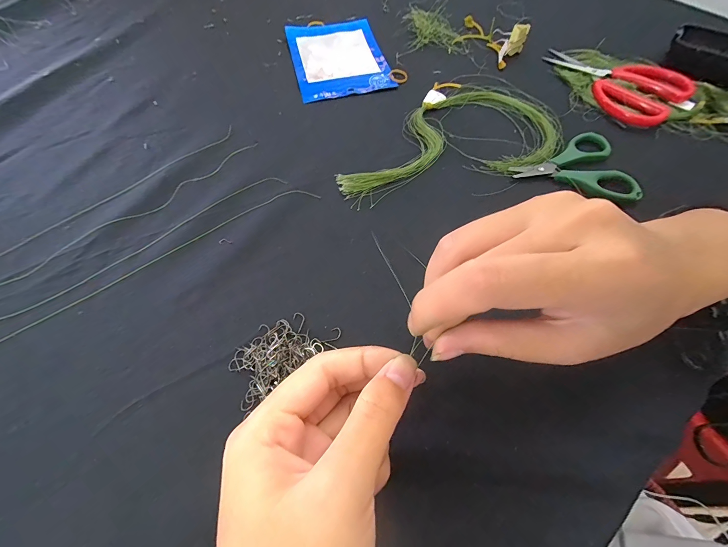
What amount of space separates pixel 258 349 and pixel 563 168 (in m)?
0.28

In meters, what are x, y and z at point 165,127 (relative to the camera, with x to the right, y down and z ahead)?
(-0.187, -0.137, 0.291)

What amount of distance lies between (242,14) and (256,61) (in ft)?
0.36

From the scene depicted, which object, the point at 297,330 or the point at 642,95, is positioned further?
the point at 642,95

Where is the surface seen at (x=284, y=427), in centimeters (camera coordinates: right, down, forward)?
(-3.0, 5.7, 11.5)

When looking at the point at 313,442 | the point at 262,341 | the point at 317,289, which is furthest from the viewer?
the point at 317,289

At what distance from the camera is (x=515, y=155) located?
27.3 cm

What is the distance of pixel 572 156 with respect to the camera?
266 millimetres

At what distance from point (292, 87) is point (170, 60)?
0.478 feet

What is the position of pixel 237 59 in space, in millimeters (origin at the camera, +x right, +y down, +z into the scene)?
(-141, -238, 343)

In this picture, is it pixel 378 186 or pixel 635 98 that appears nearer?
pixel 378 186

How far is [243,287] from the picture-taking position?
0.703 ft

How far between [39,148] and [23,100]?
79mm

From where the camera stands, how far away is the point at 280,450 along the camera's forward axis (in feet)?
0.36

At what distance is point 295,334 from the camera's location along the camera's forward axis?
19.6 centimetres

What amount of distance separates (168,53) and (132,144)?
14.4cm

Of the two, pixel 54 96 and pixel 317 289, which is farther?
pixel 54 96

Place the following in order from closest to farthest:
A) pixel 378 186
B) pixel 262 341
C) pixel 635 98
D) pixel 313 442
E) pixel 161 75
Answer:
pixel 313 442 → pixel 262 341 → pixel 378 186 → pixel 635 98 → pixel 161 75

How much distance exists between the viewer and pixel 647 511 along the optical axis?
314 millimetres

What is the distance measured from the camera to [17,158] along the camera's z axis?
0.910ft

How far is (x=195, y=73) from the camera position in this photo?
12.98 inches

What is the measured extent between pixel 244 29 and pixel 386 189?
30.1cm

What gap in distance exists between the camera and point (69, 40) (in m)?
0.36
